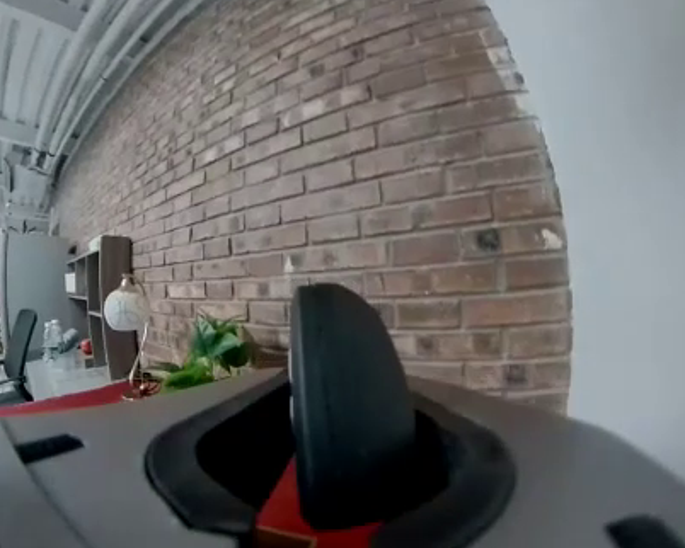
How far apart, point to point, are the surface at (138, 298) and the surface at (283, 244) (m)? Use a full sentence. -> The segment joining the surface at (138, 298) and the surface at (283, 244) has a length of 0.488 m.
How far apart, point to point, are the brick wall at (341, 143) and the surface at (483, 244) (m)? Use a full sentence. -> The segment joining the brick wall at (341, 143) and the surface at (483, 244) has a length of 0.345 m.
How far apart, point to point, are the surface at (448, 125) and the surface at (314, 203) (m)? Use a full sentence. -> The segment joining the surface at (448, 125) and the surface at (314, 203) has a length of 0.313 m.
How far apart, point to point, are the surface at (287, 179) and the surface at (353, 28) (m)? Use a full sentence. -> The segment joining the surface at (287, 179) and the surface at (353, 28) has a length of 0.430 m.
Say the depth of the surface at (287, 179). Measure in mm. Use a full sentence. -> The distance from the camera to the surface at (287, 179) is 563 mm.
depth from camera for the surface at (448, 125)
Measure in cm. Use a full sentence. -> Relative to the camera, the surface at (448, 125) sits at a depth of 40.9 cm.
